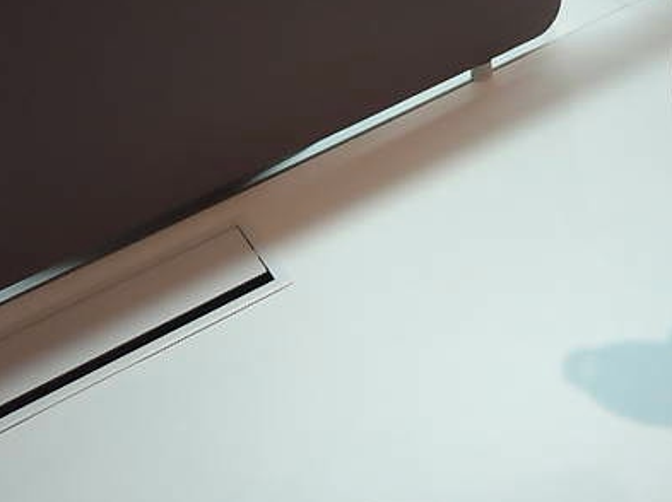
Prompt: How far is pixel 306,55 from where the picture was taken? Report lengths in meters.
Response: 0.733

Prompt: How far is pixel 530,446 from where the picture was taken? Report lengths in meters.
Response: 0.518

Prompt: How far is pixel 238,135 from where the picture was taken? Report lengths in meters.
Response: 0.752

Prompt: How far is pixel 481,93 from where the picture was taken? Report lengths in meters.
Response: 0.847

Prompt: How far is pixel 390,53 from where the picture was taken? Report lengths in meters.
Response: 0.776

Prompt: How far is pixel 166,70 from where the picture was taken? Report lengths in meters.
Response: 0.681

